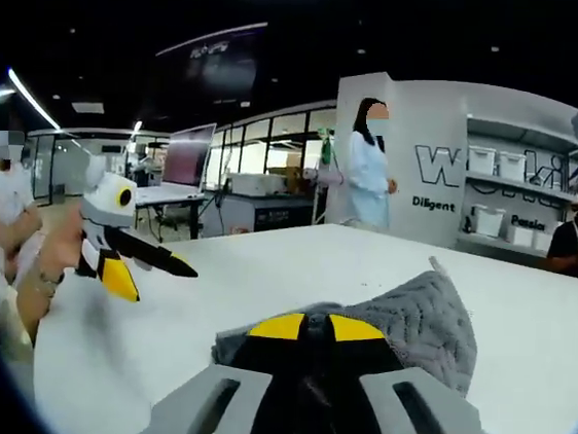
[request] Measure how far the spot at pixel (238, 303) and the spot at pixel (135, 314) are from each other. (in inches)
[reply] 7 inches
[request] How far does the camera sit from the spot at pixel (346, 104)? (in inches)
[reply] 103 inches
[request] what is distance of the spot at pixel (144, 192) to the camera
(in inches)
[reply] 25 inches
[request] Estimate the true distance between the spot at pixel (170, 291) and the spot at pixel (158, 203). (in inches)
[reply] 13 inches
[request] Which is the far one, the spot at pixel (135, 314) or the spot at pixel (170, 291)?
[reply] the spot at pixel (170, 291)
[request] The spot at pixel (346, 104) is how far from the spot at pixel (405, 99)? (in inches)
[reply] 32 inches
